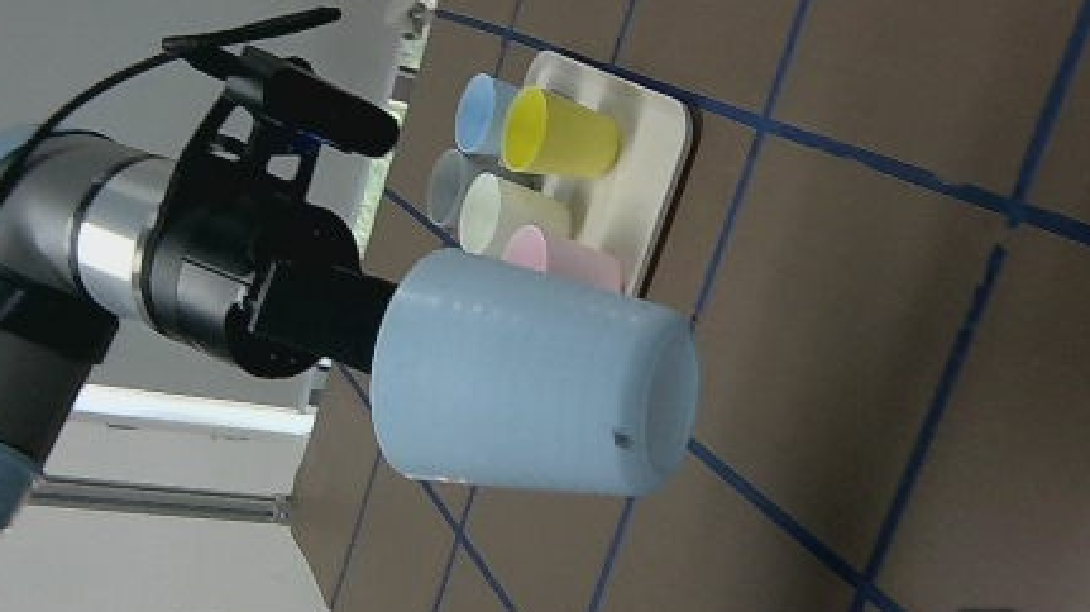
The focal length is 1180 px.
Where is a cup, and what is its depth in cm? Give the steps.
Pixel: (534, 370)
Endpoints: (375, 359), (697, 394)
Size in the image = √((697 - 375)² + (394 - 359)²) = 324 px
Physical size ≈ 10.3 cm
Depth = focal length · physical size / size in the image = 1180 · 10.3 / 324 = 37.5 cm
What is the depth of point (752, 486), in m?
0.805
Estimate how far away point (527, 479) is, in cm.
36.7
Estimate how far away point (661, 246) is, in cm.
95.4
